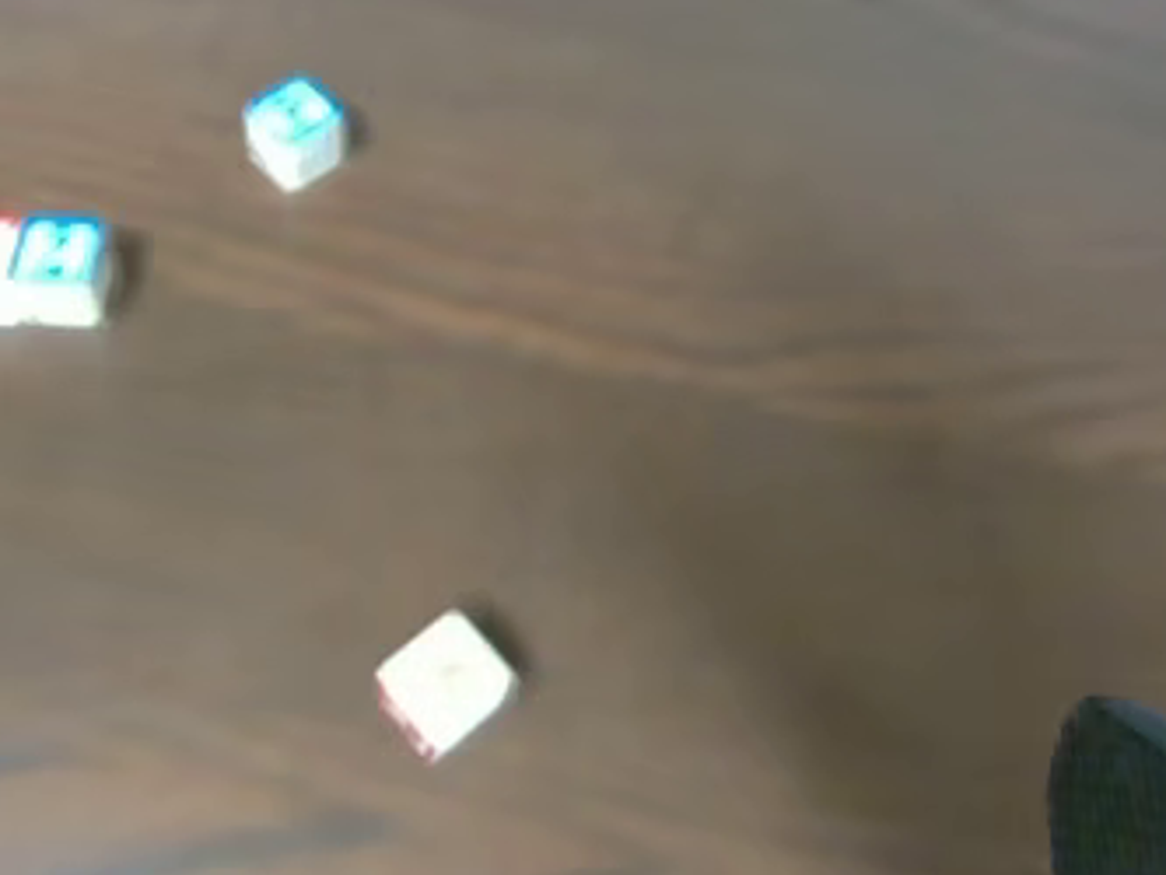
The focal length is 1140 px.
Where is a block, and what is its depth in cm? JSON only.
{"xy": [292, 117], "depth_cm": 47.2}
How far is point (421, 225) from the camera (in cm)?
48.6
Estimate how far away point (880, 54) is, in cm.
55.8
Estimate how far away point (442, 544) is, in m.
0.412
